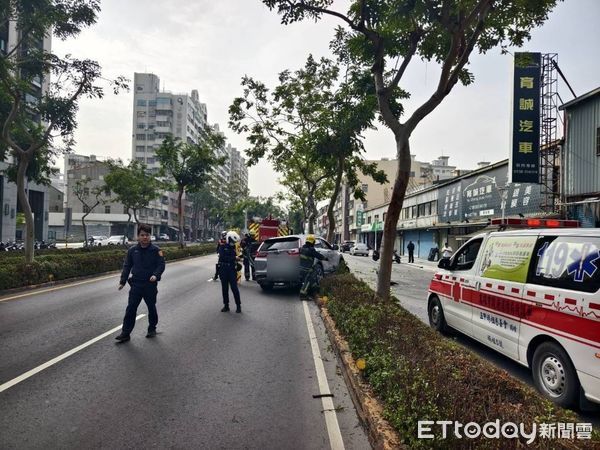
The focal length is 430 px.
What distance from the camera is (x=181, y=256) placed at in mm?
28297

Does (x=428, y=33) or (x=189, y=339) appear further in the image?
(x=428, y=33)

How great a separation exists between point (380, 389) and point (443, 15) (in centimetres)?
676

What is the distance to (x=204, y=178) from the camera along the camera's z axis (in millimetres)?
29047

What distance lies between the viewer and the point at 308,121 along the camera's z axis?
21062 mm

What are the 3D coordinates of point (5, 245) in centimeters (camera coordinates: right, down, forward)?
(-1953, 136, 2836)

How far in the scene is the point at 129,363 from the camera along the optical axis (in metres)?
5.64

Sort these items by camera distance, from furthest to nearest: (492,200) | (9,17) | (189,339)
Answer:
1. (492,200)
2. (9,17)
3. (189,339)

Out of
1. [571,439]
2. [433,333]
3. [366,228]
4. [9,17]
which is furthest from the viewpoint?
[366,228]

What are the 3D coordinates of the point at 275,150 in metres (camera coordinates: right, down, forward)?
(-1.27, -3.85, 22.12)

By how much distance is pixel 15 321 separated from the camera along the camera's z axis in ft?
26.1

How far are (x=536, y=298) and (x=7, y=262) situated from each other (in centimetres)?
1483

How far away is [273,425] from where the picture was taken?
13.0 ft

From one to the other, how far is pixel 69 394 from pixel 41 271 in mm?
10069

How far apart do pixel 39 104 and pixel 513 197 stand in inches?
919

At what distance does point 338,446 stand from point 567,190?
19.4m

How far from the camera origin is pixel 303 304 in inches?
428

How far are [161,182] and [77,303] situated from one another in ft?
87.5

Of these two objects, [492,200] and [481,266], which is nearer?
[481,266]

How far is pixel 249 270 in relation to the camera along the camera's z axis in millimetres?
16578

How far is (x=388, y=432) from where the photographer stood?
11.3 feet

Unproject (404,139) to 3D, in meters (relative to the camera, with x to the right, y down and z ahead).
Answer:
(2.03, -1.66, 8.29)

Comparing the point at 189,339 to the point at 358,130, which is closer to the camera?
the point at 189,339
